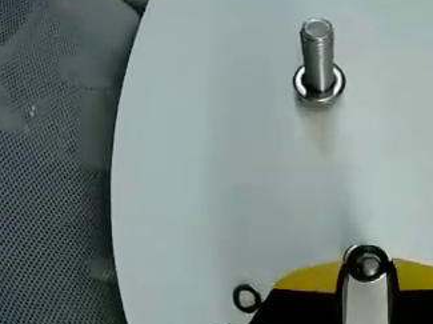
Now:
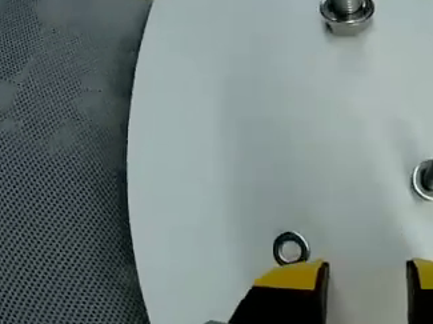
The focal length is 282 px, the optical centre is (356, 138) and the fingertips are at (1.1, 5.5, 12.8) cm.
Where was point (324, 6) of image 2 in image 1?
[297, 78]
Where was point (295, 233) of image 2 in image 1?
[251, 285]
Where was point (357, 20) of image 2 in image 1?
[327, 98]
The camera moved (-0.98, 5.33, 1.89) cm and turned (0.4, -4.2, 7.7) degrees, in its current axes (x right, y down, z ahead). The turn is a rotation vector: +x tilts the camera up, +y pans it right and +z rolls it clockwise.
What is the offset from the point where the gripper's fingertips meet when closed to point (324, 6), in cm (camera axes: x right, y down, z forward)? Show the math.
In image 1: (297, 78)
Lens distortion: too large to triangulate
Depth by eye ≈ 17.8 cm
Right of the camera ≈ -2.2 cm
Down from the camera ≈ -9.1 cm
From the fingertips = (right, down, depth) − fingertips = (-2.2, -9.1, 17.8) − (1.1, 5.5, 12.8) = (-3.3, -14.6, 5.0) cm
Is that point where the fingertips would close? no
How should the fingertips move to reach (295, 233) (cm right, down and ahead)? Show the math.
In image 1: (251, 285)
Lens distortion: too large to triangulate
Depth by eye ≈ 13.5 cm
Right of the camera ≈ -3.1 cm
Down from the camera ≈ 4.8 cm
From the fingertips = (right, down, depth) − fingertips = (-3.1, 4.8, 13.5) − (1.1, 5.5, 12.8) = (-4.2, -0.7, 0.7) cm
Is that point where the fingertips would close? maybe
